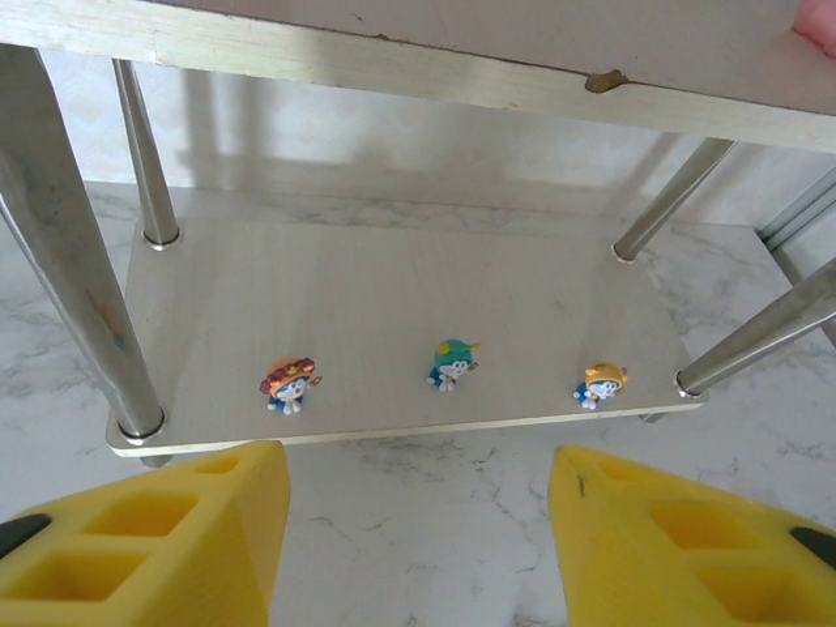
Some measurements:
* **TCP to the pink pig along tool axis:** 19 centimetres
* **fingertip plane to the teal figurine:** 24 centimetres
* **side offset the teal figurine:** 2 centimetres right
